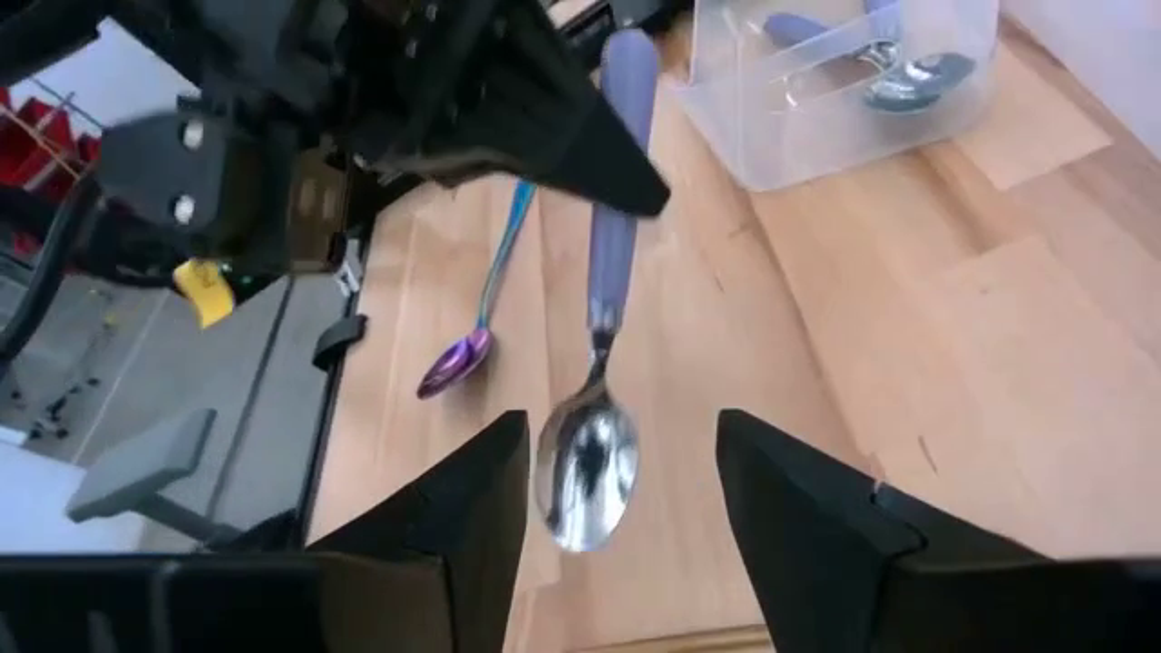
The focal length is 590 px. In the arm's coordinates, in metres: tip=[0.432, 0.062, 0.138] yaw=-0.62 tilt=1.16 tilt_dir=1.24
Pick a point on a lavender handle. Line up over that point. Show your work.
Lavender handle: at (630, 69)
Where the gripper would land: (835, 618)
Gap right in the image ≈ 0.012 m (measured parallel to the ground, though from here the point appears left of the landing spot)
Gap up in the image ≈ 0.113 m
Image right, in the arm's axes = (cos(yaw), sin(yaw)) = (cos(-0.62), sin(-0.62)) = (0.814, -0.581)
Image up, in the arm's axes = (-sin(yaw), cos(yaw)) = (0.581, 0.814)
Move = gap right × image right + gap up × image up = 0.012 × (0.814, -0.581) + 0.113 × (0.581, 0.814) = (0.075, 0.085) m
Goal = tip + move = (0.432, 0.062) + (0.075, 0.085) = (0.507, 0.147) m
Length of the move = √(0.075² + 0.085²) = 0.113 m
Lined up already (within 0.02 m)? 0.113 ≥ 0.02, so no
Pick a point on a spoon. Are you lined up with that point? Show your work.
Spoon: at (465, 354)
Where the gripper would land: (835, 618)
Gap right in the image ≈ -0.175 m
Gap up in the image ≈ 0.174 m
Image right, in the arm's axes = (cos(yaw), sin(yaw)) = (cos(-0.62), sin(-0.62)) = (0.814, -0.581)
Image up, in the arm's axes = (-sin(yaw), cos(yaw)) = (0.581, 0.814)
Move = gap right × image right + gap up × image up = -0.175 × (0.814, -0.581) + 0.174 × (0.581, 0.814) = (-0.041, 0.243) m
Goal = tip + move = (0.432, 0.062) + (-0.041, 0.243) = (0.391, 0.305) m
Length of the move = √((-0.041)² + 0.243²) = 0.246 m
Lined up (within 0.02 m)? 0.246 ≥ 0.02, so no
